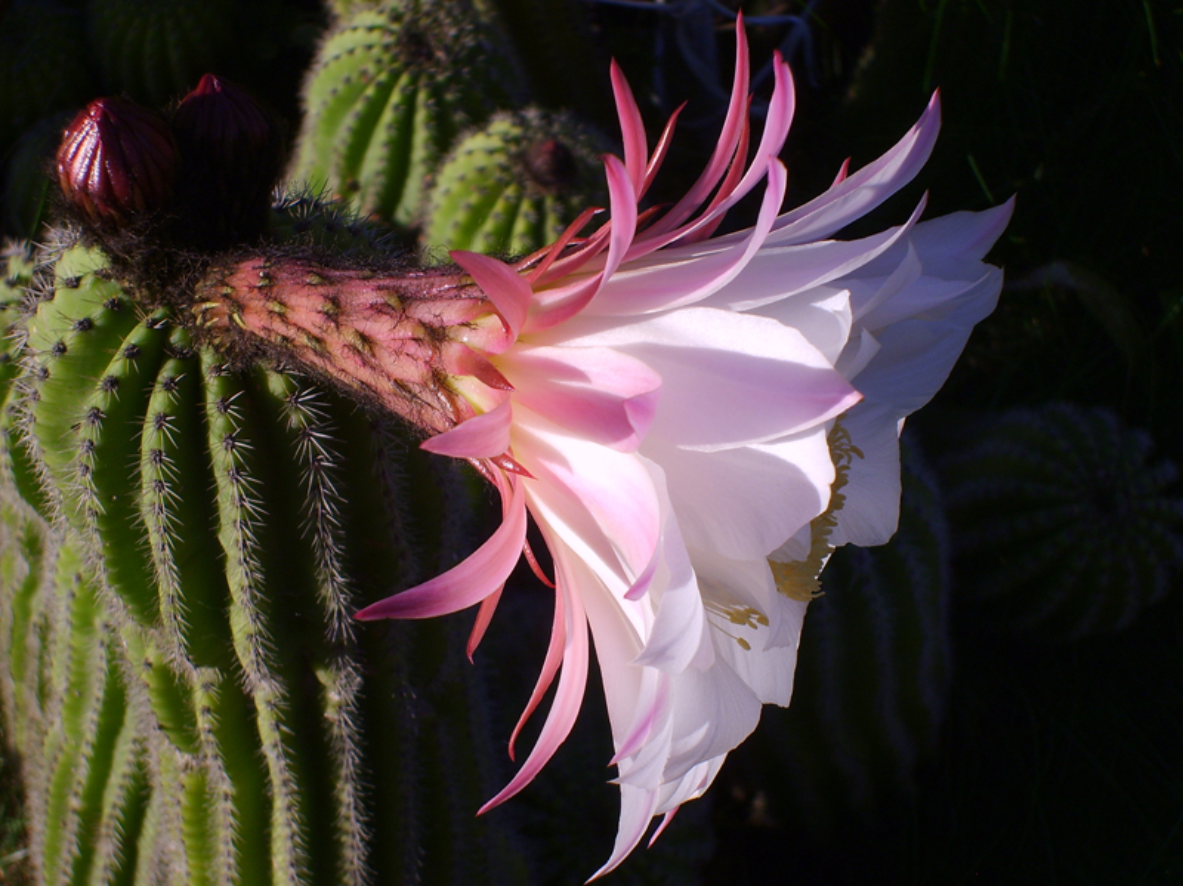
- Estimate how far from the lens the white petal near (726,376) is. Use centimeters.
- 26.3 cm
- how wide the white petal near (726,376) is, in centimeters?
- 2.7 cm
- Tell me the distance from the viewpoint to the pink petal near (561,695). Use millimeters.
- 295 mm
